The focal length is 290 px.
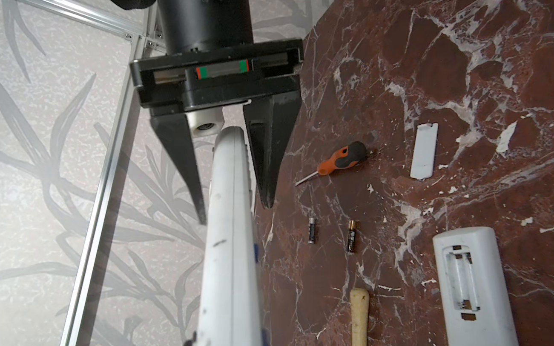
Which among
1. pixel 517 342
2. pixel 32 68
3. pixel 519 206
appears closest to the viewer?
pixel 517 342

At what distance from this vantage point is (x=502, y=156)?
30.7 cm

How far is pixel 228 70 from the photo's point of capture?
15.8 cm

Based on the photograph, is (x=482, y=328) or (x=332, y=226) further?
(x=332, y=226)

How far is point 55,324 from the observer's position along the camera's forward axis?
1.699 ft

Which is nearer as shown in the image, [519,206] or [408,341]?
[519,206]

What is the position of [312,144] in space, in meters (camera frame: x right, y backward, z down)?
(0.065, -0.598, -0.052)

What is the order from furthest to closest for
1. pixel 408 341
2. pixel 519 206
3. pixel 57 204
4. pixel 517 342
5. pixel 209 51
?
pixel 57 204 → pixel 408 341 → pixel 519 206 → pixel 517 342 → pixel 209 51

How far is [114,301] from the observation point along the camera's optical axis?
1.920 feet

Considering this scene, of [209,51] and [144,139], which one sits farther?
[144,139]

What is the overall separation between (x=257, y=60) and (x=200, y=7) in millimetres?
41

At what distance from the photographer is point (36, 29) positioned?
66.0 centimetres

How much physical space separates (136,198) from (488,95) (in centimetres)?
67.0

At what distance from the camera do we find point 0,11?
627 millimetres

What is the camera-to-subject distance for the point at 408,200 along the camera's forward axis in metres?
0.382

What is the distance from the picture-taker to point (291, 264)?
0.567 m

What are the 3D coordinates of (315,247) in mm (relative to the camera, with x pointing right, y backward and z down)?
(63, -515, 123)

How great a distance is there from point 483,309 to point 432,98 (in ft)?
0.735

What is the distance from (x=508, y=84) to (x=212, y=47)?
29.7 centimetres

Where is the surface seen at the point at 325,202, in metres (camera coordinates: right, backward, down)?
(0.079, -0.519, 0.049)

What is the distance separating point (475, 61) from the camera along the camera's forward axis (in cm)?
35.3

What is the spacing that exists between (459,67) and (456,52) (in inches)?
0.80

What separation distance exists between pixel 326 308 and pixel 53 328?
555 millimetres
